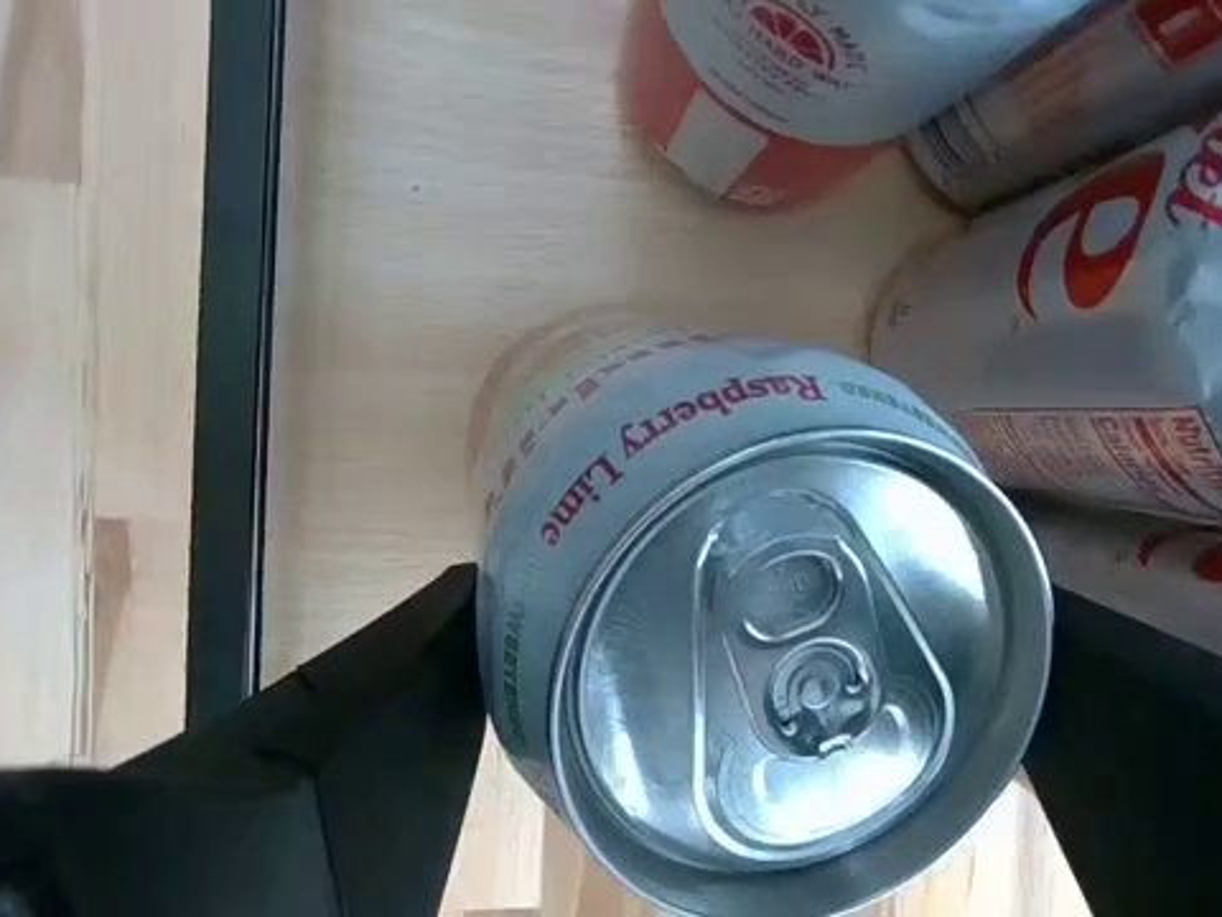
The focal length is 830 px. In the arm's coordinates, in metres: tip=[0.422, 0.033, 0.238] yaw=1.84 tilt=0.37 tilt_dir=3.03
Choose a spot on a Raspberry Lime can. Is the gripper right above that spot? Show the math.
Raspberry Lime can: at (759, 625)
Spot straight below the gripper: (763, 598)
Offset right in the picture ≈ -0.006 m
Offset up in the picture ≈ 0.003 m
Picture right, in the arm's axes = (cos(yaw), sin(yaw)) = (cos(1.84), sin(1.84)) = (-0.266, 0.964)
Picture up, in the arm's axes = (-sin(yaw), cos(yaw)) = (-0.964, -0.266)
Move = offset right × picture right + offset up × picture up = -0.006 × (-0.266, 0.964) + 0.003 × (-0.964, -0.266) = (-0.001, -0.007) m
Target = tip + move = (0.422, 0.033) + (-0.001, -0.007) = (0.421, 0.026) m
Distance to move = √((-0.001)² + (-0.007)²) = 0.007 m
Lined up (within 0.02 m)? 0.007 < 0.02, so yes
